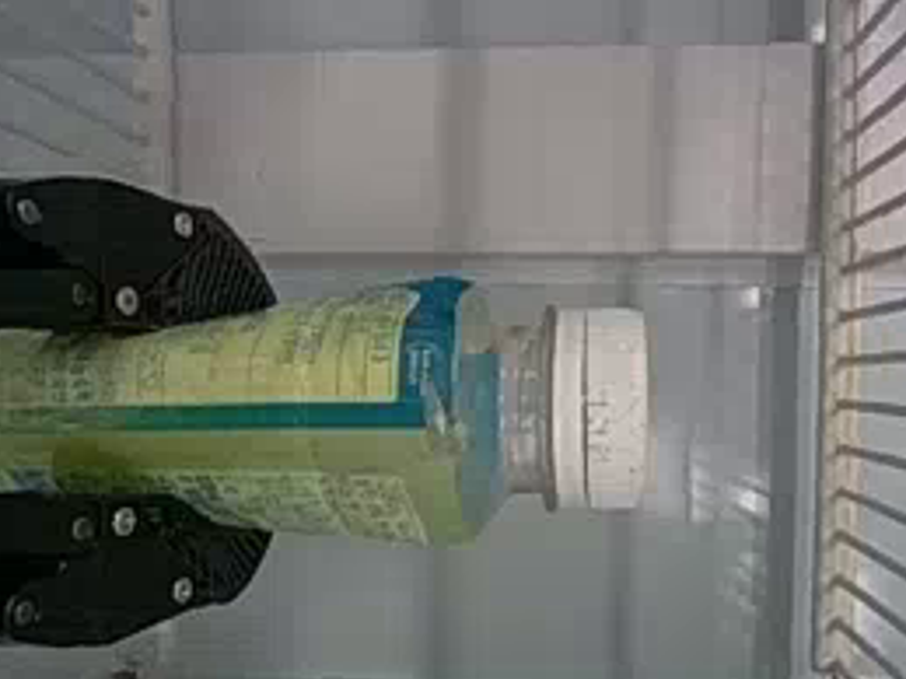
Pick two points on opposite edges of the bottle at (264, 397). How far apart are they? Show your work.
True span ~ 4.2 cm
Endpoints: (264, 313), (264, 526)
Apparent span = 526 - 313 = 213 px
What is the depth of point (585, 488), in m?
0.139
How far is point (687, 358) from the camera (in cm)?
32.9
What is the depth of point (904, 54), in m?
0.277
